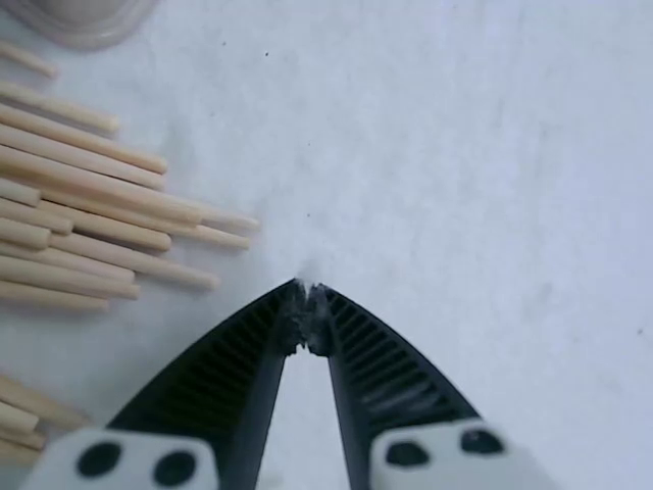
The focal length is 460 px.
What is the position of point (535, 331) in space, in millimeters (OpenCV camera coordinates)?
(80, 34, 185)

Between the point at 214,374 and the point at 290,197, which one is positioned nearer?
the point at 214,374

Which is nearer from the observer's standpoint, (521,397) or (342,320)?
(342,320)

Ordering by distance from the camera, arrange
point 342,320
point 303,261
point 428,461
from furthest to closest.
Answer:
point 303,261 → point 342,320 → point 428,461

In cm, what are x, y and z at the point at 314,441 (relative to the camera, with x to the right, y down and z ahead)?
(-0.7, 6.5, 15.3)

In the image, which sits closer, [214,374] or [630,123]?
[214,374]

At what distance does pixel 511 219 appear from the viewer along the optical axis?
0.19 meters

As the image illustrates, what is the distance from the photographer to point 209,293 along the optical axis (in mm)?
150

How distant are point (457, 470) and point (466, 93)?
0.16 meters

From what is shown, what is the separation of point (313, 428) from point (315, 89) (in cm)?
12.2

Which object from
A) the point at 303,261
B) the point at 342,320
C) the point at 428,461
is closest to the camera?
the point at 428,461

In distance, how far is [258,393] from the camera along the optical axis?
0.325 ft

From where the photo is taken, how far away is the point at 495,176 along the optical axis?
0.19 metres

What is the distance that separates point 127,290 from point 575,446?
17.6cm

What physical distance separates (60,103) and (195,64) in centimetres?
4.5

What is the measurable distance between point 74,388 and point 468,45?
19.6 cm

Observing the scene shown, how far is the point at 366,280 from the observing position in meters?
0.17

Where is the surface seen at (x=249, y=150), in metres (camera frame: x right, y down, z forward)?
(-0.031, -0.033, 0.162)

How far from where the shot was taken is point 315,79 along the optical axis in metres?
0.17

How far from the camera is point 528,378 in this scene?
0.594 feet

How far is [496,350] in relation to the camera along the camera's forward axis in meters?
0.18

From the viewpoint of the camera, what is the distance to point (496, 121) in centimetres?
19.7

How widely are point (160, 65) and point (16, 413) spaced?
0.383 ft
